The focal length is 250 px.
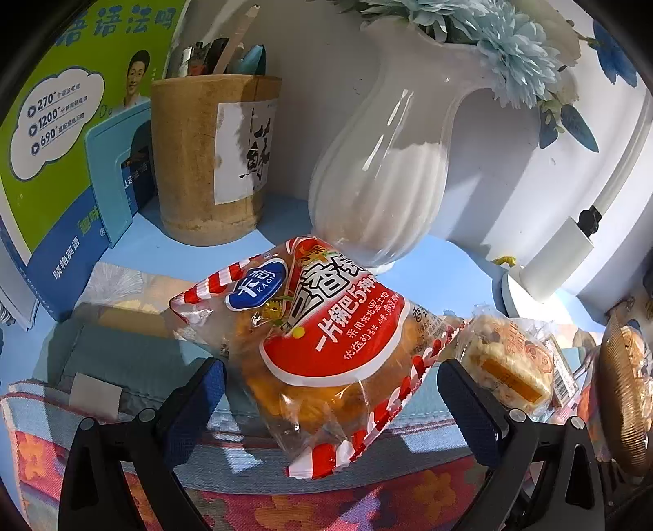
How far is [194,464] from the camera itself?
0.249 feet

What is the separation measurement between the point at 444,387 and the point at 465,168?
0.204 meters

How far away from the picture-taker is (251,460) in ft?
0.279

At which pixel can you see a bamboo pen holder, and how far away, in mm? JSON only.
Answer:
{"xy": [204, 163], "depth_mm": 122}

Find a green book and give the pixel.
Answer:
(61, 123)

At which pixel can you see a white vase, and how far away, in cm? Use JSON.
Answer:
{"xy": [379, 171], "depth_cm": 12.0}

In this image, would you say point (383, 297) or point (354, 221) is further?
point (354, 221)

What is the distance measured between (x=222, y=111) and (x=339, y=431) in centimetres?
15.7

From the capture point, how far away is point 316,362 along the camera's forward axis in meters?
0.081

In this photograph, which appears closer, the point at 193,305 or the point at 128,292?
the point at 193,305

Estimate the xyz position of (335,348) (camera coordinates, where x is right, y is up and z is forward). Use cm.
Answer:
(0.3, -2.0, 8.3)

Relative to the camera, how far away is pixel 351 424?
0.076 meters

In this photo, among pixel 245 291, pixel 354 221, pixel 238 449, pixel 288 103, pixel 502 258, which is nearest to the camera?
pixel 238 449

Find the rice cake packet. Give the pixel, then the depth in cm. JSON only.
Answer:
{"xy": [505, 360], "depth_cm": 12.3}

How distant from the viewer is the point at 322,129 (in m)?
0.180

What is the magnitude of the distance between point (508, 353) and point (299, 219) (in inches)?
7.71

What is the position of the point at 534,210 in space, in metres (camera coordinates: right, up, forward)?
(0.246, 0.092, 0.212)

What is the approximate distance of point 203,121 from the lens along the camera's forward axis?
0.101 metres

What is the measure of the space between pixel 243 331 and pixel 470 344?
0.130 m

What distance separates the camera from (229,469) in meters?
0.080

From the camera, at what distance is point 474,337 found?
0.137 metres

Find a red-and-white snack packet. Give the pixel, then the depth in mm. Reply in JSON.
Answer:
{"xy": [323, 347], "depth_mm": 83}
